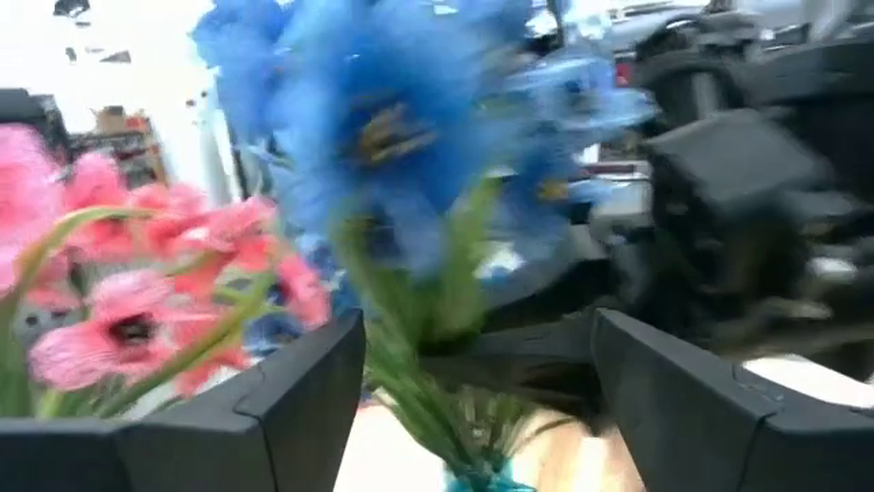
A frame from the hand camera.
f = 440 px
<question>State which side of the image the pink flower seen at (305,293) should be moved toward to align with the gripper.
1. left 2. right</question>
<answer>2</answer>
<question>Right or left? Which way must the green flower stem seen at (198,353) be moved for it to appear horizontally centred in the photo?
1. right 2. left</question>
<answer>1</answer>
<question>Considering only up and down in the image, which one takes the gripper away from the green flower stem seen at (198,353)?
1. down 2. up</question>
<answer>2</answer>
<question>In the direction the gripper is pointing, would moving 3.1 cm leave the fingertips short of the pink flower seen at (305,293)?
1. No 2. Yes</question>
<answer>2</answer>
